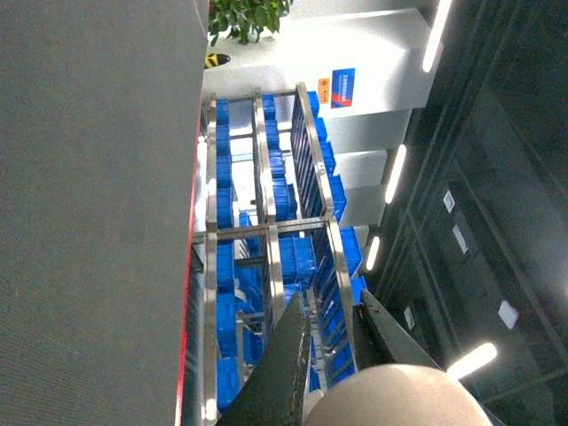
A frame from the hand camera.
nearer the camera? the point at (22, 408) or the point at (67, 44)
point at (22, 408)

Can you tell if the point at (145, 409) is more than 74 centimeters away from the camera? Answer yes or no.
no

How far does the camera sit from the point at (159, 290), in centimeters? Just the number.
55.0

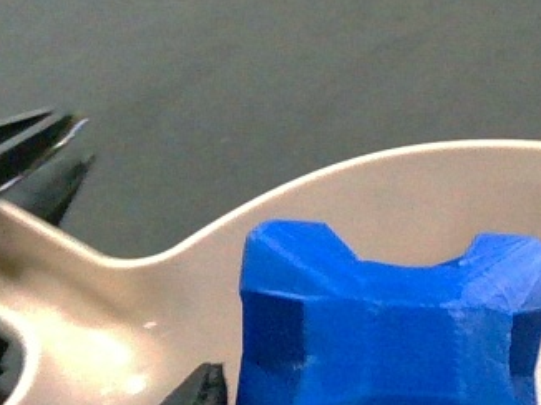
nearer the camera? the point at (377, 161) or the point at (193, 160)
point at (377, 161)

Can you tell if the point at (246, 346) is more than 20 centimeters away from the camera? Answer yes or no.
no

How far does the camera sit from the point at (193, 131), in centimeters? Just the number.
64.3

